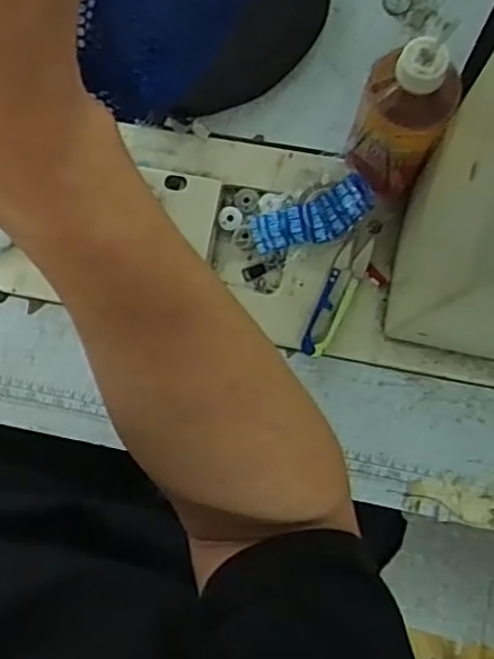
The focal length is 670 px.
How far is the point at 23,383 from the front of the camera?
0.606 metres

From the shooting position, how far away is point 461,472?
54.8cm

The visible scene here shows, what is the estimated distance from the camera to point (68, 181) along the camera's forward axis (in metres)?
0.213

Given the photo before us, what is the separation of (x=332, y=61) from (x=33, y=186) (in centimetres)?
46.7

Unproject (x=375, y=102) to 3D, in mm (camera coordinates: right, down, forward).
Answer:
(90, -159, 463)

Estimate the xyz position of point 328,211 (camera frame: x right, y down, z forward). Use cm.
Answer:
(6.9, -10.0, 56.7)

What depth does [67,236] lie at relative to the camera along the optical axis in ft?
0.723

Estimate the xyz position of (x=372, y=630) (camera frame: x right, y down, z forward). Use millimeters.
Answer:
(54, 129, 298)

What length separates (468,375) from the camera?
0.551 m

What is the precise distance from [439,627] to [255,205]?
89.8 centimetres

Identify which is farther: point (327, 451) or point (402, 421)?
point (402, 421)

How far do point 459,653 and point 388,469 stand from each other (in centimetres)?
72.4

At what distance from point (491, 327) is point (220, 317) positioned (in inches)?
18.39

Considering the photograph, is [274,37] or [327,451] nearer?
[327,451]

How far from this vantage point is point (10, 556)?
1.527 ft

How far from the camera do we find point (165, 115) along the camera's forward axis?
23.92 inches

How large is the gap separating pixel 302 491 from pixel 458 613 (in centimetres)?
95.3

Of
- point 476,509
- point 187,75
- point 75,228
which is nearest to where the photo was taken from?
point 75,228

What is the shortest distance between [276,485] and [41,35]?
0.203 meters

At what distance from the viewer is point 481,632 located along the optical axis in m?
1.119

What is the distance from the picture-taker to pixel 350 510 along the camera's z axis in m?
0.340

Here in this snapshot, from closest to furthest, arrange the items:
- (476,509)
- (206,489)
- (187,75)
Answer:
(206,489) < (476,509) < (187,75)

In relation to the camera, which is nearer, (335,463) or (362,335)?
(335,463)
